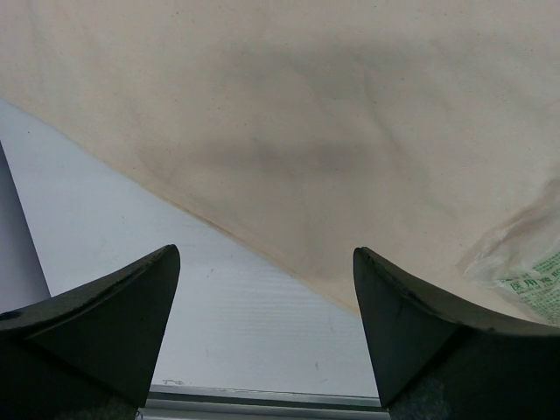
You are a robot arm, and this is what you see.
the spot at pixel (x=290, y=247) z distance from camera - 25.2 cm
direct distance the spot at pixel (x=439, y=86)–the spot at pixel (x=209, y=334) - 25.2 cm
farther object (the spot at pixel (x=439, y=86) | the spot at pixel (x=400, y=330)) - the spot at pixel (x=439, y=86)
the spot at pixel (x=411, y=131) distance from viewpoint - 21.3 cm
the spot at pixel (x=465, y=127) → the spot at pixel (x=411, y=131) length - 3.2 cm
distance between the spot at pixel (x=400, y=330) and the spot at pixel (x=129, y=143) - 20.8 cm
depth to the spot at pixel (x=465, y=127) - 20.9 cm
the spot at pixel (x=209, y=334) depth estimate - 29.1 cm
